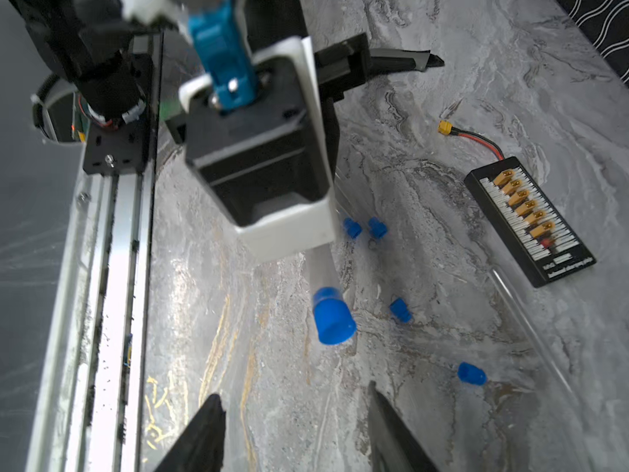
A list sorted from nearest to farthest from the camera puts the blue stopper at column 472, row 375 before the test tube at column 331, row 312. Is that order correct or wrong?
wrong
Would a person facing the camera see the test tube at column 331, row 312 to the right of the blue stopper at column 472, row 375?
yes
To set a cup at the far right of the pair in the image, next to which object should it go, the test tube at column 331, row 312 or the blue stopper at column 472, row 375?
the blue stopper
A rope from the camera is just long enough to reach the test tube at column 331, row 312. Would it reach the blue stopper at column 472, row 375 too?
no
